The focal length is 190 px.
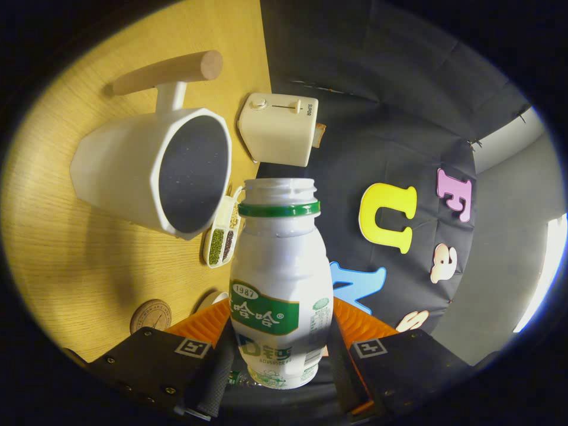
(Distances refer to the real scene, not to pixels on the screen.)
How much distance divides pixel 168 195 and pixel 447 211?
126.7 centimetres

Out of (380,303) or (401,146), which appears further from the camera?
(401,146)

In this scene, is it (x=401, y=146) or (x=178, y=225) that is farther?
(x=401, y=146)

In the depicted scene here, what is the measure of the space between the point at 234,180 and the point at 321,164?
0.473m

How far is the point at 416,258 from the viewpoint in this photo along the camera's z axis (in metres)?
0.799

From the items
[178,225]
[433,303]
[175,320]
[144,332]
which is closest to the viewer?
[144,332]

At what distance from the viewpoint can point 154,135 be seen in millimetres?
67

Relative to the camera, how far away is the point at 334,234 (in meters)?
0.806

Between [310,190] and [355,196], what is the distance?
0.807 metres

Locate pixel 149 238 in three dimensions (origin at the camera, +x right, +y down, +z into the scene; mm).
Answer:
(-177, 37, 209)

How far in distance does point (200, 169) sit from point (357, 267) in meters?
0.820

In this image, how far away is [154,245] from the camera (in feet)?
0.728

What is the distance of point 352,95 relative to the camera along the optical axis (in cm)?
92.8

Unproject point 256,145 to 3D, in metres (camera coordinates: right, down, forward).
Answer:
(-0.077, -0.220, 0.515)

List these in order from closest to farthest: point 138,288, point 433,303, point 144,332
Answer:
1. point 144,332
2. point 138,288
3. point 433,303

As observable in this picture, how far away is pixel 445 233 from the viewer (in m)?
0.824

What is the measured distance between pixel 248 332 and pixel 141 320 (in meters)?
0.208

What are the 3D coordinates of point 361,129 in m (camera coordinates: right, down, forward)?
(0.409, -0.518, 0.890)

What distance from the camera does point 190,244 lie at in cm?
33.2

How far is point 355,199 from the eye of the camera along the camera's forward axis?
833 mm

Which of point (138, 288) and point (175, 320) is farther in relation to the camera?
point (175, 320)

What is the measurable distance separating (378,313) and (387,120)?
121.6cm

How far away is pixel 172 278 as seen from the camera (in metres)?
0.271
